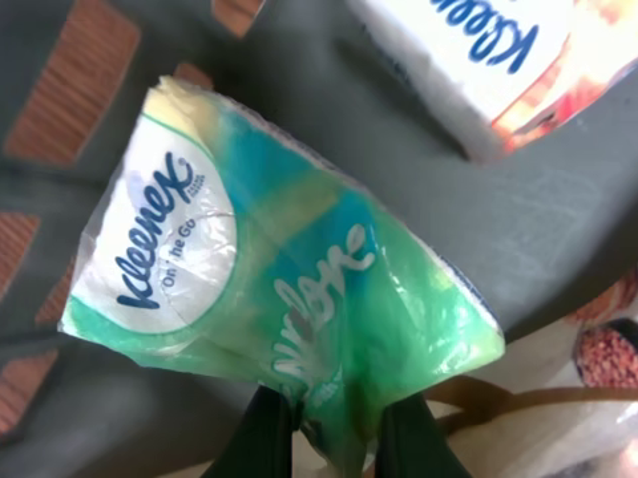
Prompt: Roughly how much farther back than the spot at (121,210) is the spot at (403,136)?
Response: approx. 3.1 cm

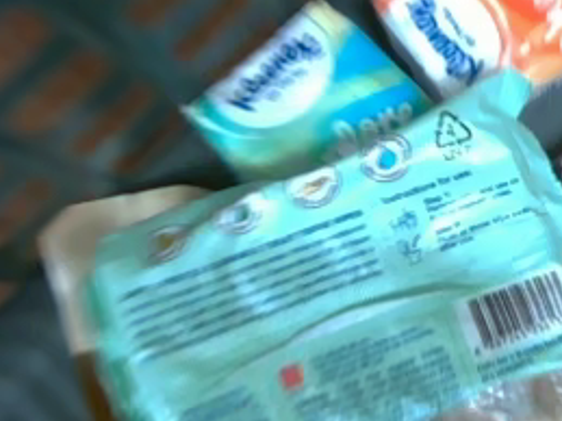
Prompt: Roughly how much farther back than the spot at (29,92) is the spot at (113,200)?
Response: approx. 5.6 cm

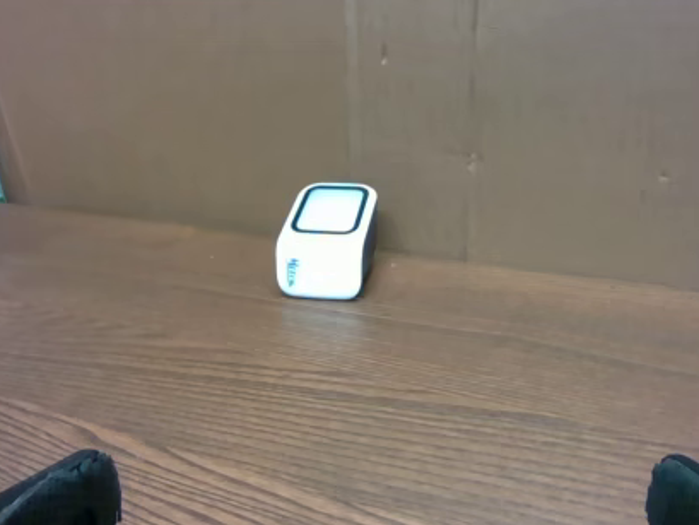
Prompt: Roughly how much farther back than the spot at (383,472) is the spot at (645,269)?
Response: approx. 21.9 cm

